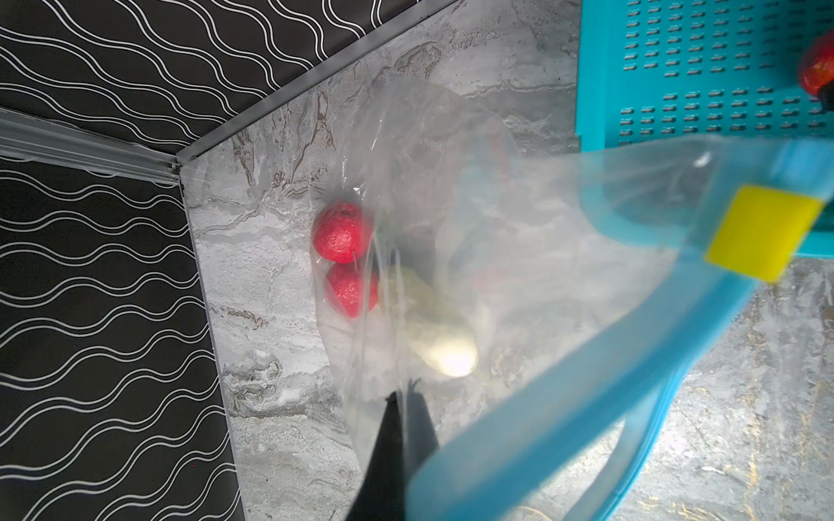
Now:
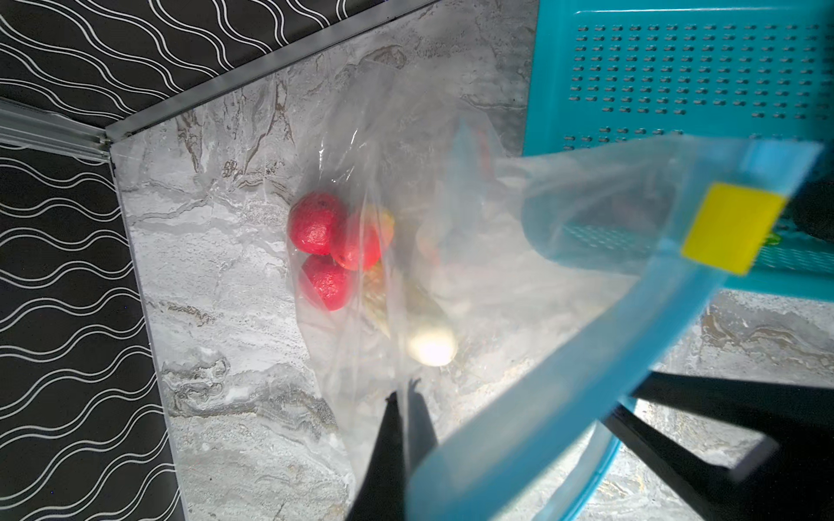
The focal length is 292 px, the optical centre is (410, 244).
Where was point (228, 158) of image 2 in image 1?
[277, 169]
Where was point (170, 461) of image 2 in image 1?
[231, 461]
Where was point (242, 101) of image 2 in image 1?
[288, 115]
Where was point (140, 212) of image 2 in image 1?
[203, 225]
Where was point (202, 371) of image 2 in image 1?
[257, 373]
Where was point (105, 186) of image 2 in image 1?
[176, 206]
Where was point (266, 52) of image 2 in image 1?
[308, 68]
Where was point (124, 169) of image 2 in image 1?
[190, 188]
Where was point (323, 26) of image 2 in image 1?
[359, 36]
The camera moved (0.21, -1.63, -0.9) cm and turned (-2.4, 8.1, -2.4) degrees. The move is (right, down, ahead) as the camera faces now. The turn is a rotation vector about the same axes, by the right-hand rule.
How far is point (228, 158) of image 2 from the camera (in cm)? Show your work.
Same point in image 1: (277, 169)
Lens distortion: small
Corrected for the turn = (277, 169) rotated by (2.4, -8.1, 2.4) degrees = (225, 142)
Parallax in y = 142 - 158 = -16 px
Pixels from centre = 142 - 244 = -102 px
Depth = (focal length · move down - pixels from centre · move ahead) / parallax = (292 · (-1.63) - (-102) · (-0.9)) / (-16) = (-475.96 - 91.8) / (-16) = -567.76 / (-16) = 35.5 cm
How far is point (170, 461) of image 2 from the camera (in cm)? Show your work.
Same point in image 1: (231, 461)
Lens distortion: small, but non-square pixels can throw off triangulation
Estimated depth ≈ 43.5 cm
